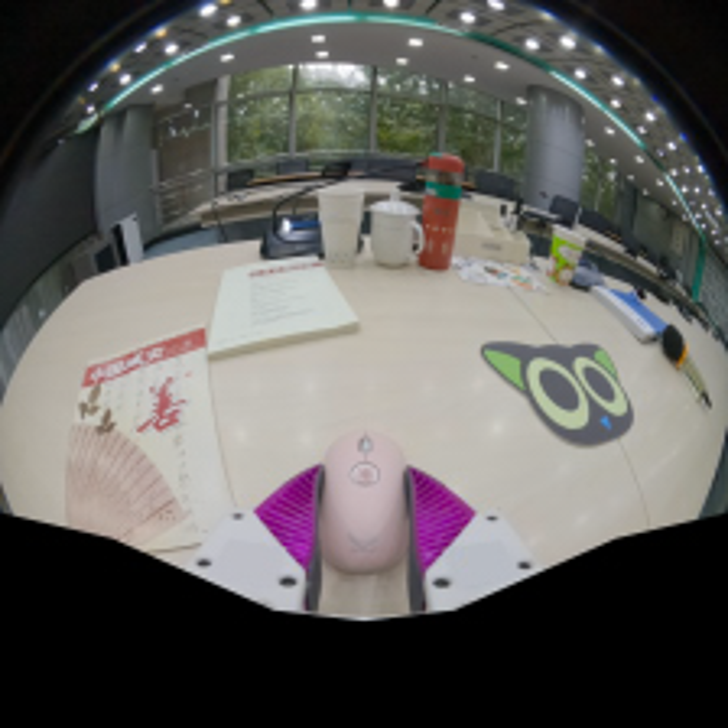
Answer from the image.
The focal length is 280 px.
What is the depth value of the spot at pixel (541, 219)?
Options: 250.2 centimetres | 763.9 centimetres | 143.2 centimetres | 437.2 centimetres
143.2 centimetres
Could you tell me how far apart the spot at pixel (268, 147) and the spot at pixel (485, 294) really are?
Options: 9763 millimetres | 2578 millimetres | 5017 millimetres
5017 millimetres
